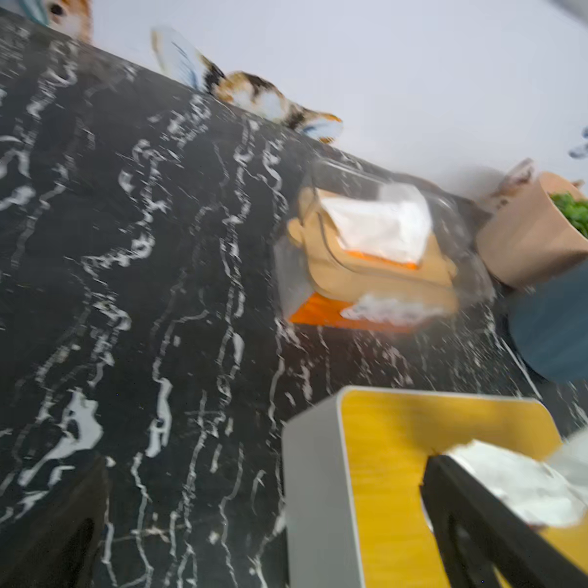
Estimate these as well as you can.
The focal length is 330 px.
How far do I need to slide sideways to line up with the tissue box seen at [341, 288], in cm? 6 cm to the right
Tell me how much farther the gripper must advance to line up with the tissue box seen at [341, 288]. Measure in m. 0.18 m
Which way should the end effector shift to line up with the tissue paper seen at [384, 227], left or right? right
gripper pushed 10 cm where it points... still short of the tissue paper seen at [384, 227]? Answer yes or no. yes
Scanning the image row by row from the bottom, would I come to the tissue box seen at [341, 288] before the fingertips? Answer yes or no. no
